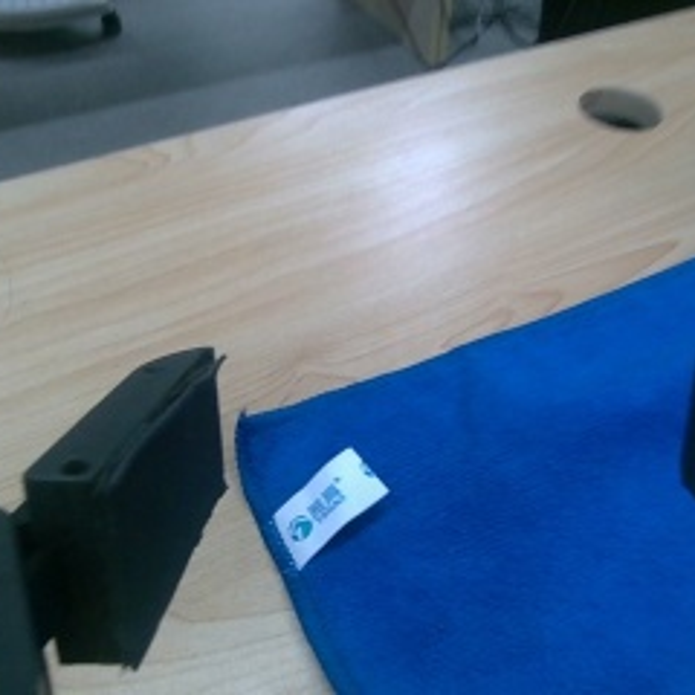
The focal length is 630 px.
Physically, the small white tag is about 1.3 inches in length.
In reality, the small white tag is 0.6 inches wide.
